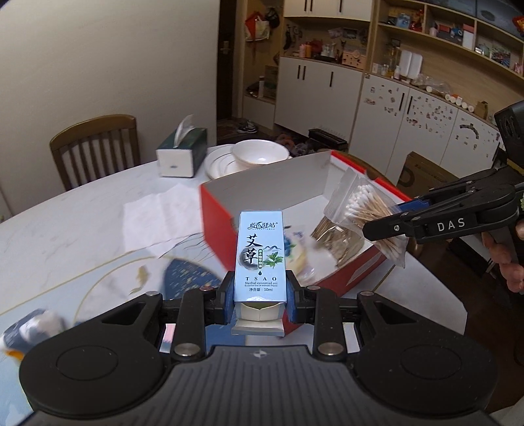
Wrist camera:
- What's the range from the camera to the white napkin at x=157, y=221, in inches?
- 16.7 inches from the camera.
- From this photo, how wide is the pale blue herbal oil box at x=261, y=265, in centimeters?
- Probably around 2.9 centimeters.
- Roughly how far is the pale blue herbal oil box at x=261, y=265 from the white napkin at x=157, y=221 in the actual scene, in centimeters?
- Roughly 33.9 centimeters in a straight line.
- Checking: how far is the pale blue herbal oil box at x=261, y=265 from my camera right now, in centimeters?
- About 14.1 centimeters.
